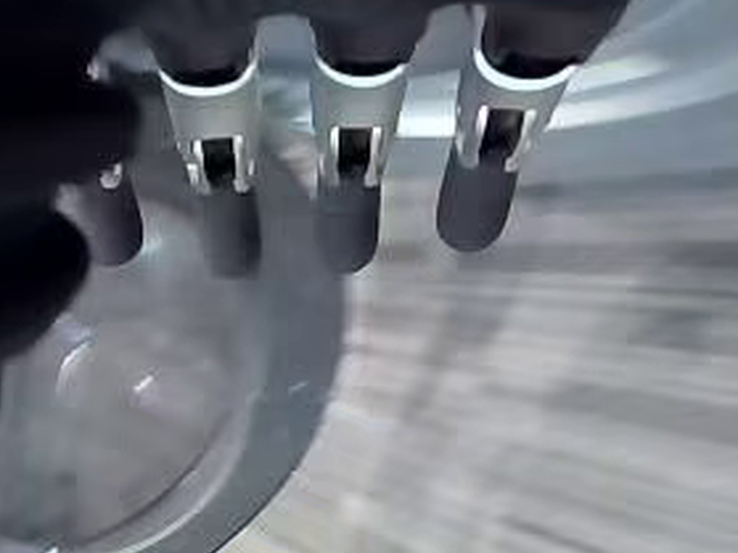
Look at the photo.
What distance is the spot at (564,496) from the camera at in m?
About 0.717m.
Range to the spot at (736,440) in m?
About 0.604m.
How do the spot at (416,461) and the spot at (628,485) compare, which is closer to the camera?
The spot at (628,485).
